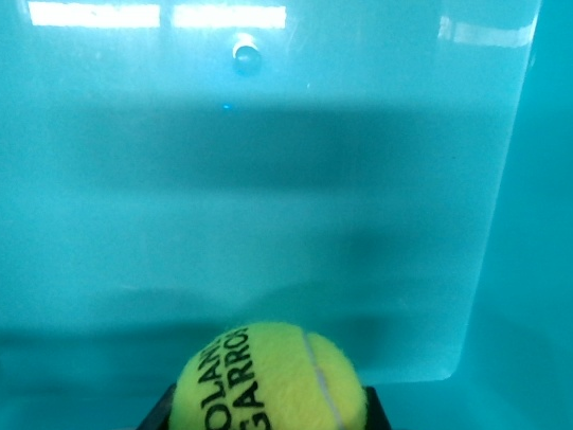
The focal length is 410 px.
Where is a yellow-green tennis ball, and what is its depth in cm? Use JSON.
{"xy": [268, 415], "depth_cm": 11.0}
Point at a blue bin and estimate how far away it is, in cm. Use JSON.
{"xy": [401, 179], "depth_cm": 17.8}
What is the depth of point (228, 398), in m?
0.114
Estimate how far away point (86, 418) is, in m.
0.187
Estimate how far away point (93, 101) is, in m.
0.149
